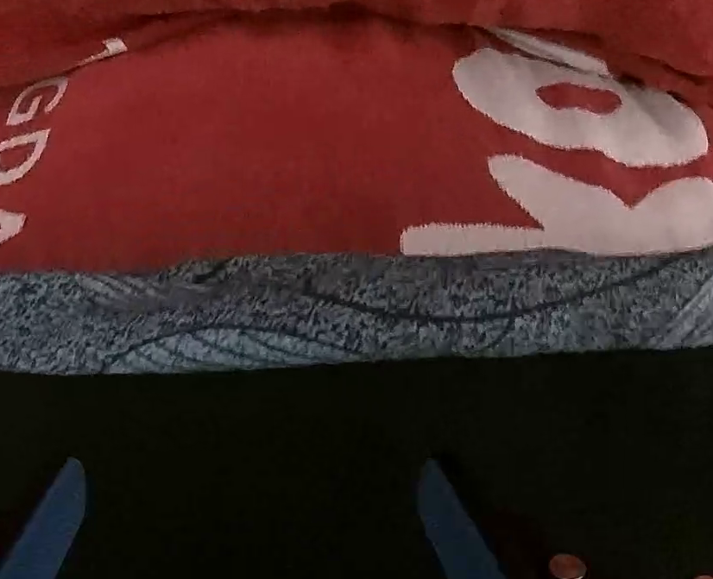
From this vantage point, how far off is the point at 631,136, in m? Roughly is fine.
The depth at the point at 631,136 is 0.22 metres.

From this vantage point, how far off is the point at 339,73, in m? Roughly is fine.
The depth at the point at 339,73 is 0.22 metres.

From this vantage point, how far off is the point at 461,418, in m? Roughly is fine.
The depth at the point at 461,418 is 0.14 metres.

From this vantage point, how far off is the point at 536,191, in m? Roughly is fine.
The depth at the point at 536,191 is 0.21 metres.

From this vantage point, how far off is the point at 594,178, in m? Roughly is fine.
The depth at the point at 594,178 is 0.21 metres.

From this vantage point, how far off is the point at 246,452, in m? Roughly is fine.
The depth at the point at 246,452 is 0.14 metres.

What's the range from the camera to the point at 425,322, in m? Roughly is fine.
The camera is separated from the point at 425,322 by 0.14 metres.

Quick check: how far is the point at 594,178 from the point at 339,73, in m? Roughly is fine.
The point at 594,178 and the point at 339,73 sit about 0.12 metres from each other.

